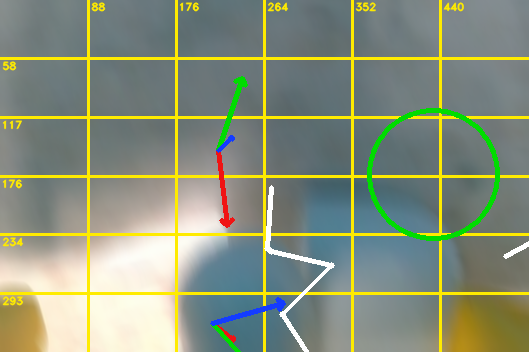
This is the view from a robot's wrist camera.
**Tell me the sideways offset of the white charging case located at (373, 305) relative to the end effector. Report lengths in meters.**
0.026 m to the right, roughly.

